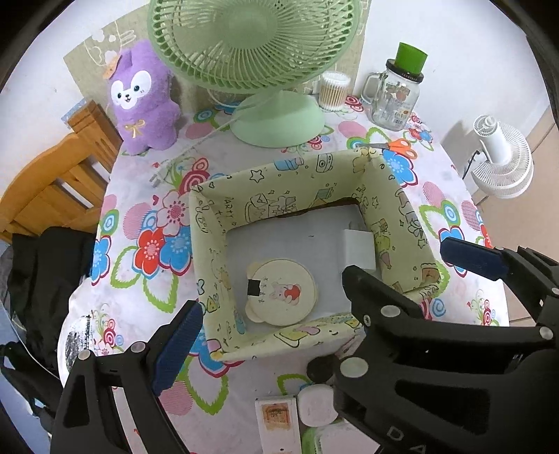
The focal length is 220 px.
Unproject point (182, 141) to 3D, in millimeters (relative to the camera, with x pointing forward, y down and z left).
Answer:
(345, -196, 189)

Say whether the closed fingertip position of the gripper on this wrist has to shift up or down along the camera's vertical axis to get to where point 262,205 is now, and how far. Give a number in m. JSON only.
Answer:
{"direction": "up", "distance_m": 0.075}

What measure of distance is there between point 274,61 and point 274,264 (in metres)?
0.223

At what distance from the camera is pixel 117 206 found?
0.296 metres

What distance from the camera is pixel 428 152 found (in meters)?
0.338

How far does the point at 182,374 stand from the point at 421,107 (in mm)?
813

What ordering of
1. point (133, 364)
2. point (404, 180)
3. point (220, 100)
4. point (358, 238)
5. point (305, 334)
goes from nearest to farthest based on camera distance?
point (133, 364)
point (305, 334)
point (358, 238)
point (404, 180)
point (220, 100)

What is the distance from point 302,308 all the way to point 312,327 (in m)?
0.059

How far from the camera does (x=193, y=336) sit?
9.9 cm

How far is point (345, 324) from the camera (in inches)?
5.69

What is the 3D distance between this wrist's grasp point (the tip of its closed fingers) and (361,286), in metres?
0.056

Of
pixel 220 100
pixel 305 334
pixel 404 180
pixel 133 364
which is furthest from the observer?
pixel 220 100

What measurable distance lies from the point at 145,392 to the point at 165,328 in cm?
3.9

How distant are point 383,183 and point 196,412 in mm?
346

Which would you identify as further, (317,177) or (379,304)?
(317,177)

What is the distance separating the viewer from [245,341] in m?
0.193

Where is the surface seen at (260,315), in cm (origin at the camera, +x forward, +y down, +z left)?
(22.0, 7.7, 2.3)

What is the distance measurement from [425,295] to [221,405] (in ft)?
0.813

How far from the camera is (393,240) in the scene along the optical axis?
203 mm

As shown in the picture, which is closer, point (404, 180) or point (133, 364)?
point (133, 364)

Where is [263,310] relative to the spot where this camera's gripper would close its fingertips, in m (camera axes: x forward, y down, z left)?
(0.091, 0.037, 0.020)

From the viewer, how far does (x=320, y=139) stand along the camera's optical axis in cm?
33.7

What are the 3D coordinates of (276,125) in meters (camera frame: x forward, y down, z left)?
(0.323, -0.199, 0.008)

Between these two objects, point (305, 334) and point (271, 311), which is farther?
point (271, 311)

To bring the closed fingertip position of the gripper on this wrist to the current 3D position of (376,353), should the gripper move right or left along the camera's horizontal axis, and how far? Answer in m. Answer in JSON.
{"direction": "right", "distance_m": 0.028}

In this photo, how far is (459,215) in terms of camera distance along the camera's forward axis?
285 mm

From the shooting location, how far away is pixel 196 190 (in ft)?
0.600
